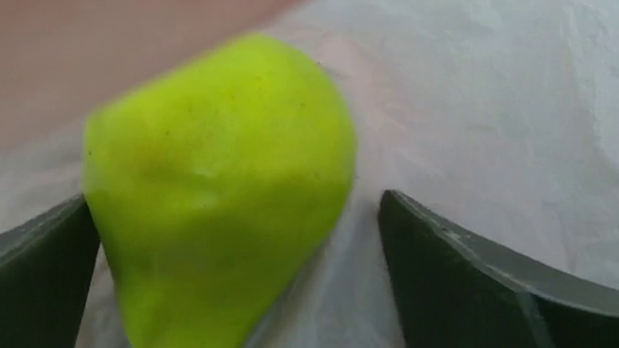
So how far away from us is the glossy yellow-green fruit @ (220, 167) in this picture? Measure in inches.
Around 4.2 in.
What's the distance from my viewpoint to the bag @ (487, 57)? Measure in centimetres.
Looks like 18.7 cm.
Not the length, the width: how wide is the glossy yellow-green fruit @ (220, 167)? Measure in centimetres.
Looks like 6.9 cm.
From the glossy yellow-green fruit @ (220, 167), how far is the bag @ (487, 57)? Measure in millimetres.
I get 132 mm.
